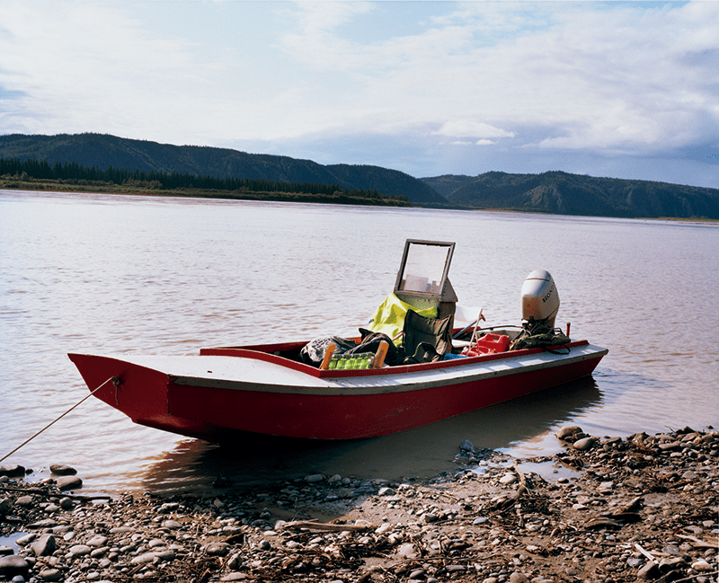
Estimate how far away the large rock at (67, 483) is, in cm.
583.2
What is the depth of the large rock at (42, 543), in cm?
458.6
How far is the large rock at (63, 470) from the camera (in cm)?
612.1
